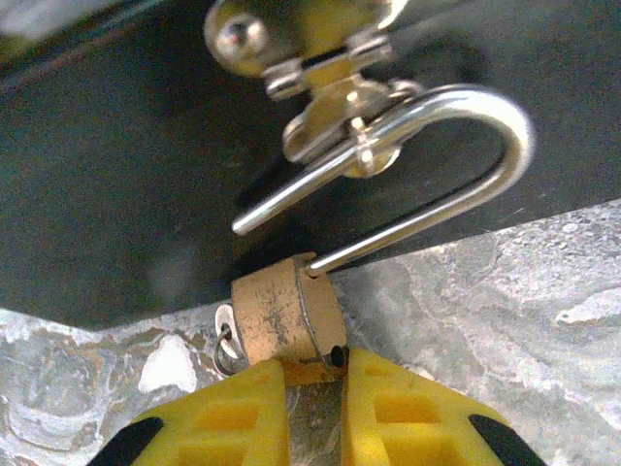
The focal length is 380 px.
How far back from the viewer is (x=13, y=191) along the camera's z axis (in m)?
0.066

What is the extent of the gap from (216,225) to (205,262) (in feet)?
0.058

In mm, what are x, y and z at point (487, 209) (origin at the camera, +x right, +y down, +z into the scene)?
(43, -6, 91)

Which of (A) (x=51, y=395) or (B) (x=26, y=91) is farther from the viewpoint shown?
(A) (x=51, y=395)

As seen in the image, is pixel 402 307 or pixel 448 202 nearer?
pixel 448 202

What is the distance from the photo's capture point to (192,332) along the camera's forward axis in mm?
120

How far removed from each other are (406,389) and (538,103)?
2.22 inches

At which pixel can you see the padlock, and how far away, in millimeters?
(285, 315), 86 millimeters

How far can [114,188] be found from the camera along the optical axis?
0.068 m

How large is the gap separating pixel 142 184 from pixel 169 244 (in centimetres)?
2.1

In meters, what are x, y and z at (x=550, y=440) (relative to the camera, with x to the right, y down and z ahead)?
(0.050, 0.043, 0.079)

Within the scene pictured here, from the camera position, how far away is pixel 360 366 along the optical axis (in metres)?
0.084

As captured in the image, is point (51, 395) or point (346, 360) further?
point (51, 395)

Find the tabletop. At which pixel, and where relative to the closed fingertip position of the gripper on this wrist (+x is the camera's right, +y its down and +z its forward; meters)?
(505, 292), offset (0.047, -0.021, 0.001)

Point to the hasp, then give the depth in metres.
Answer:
[339, 116], 0.055 metres

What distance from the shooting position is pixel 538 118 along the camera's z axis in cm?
6.5

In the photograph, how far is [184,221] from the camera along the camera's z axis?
0.078 m

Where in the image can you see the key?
[226,319]

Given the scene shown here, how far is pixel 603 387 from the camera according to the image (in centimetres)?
7.9

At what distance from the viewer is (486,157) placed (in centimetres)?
7.0
